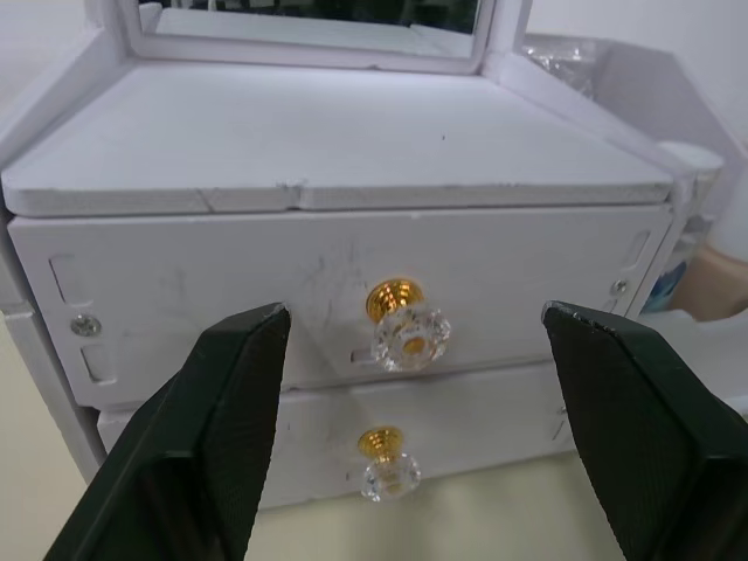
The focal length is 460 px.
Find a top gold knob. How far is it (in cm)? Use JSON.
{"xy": [404, 330], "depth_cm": 10.7}
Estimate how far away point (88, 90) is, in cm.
13.9
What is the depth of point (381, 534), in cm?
15.6
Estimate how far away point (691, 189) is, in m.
0.12
